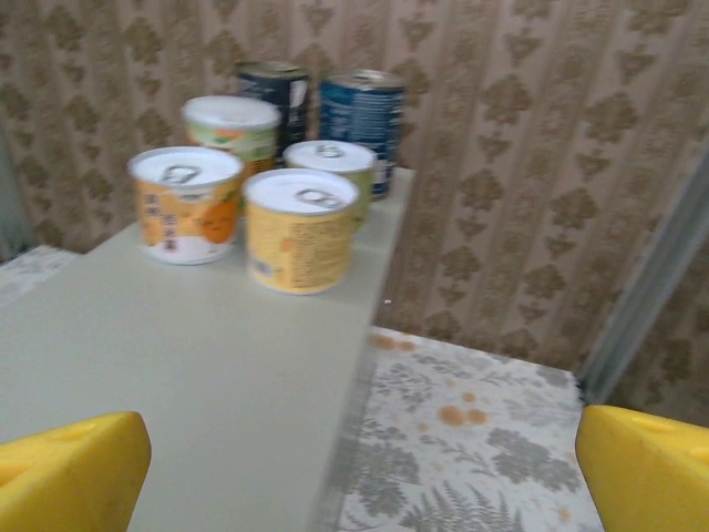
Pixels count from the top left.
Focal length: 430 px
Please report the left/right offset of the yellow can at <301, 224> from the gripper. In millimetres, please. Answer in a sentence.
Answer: Lining my fingers up with the yellow can at <301, 224> takes a sideways move of 34 millimetres to the left.
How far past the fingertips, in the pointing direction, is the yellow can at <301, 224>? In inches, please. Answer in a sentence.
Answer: Projected onto the approach axis, the distance from the fingertips to the yellow can at <301, 224> comes to 7.2 inches.
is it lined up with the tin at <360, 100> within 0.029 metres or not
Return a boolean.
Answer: false
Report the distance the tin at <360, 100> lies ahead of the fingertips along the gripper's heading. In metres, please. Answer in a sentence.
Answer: Looking down the gripper's axis, the fingertips are behind the tin at <360, 100> by 0.340 metres.
